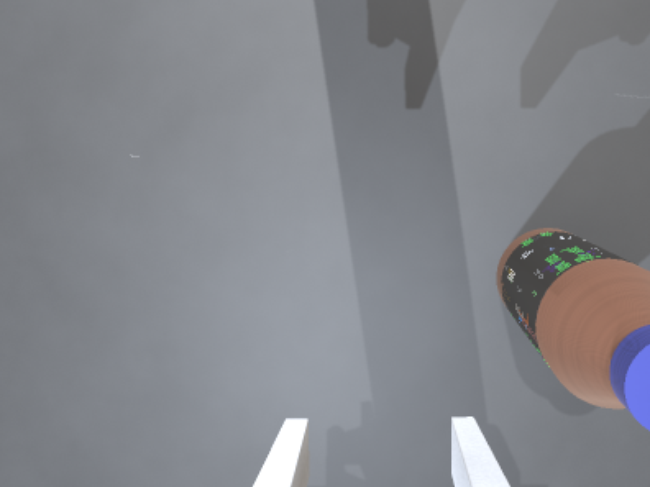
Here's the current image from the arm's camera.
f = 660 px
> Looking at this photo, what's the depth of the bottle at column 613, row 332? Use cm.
20.4
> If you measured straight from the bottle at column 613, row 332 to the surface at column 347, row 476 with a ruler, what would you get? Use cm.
20.4
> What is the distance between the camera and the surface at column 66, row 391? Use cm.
37.3
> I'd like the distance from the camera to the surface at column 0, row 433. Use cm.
38.1
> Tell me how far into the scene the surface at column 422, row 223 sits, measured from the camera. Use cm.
34.0
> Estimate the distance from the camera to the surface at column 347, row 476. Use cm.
36.5
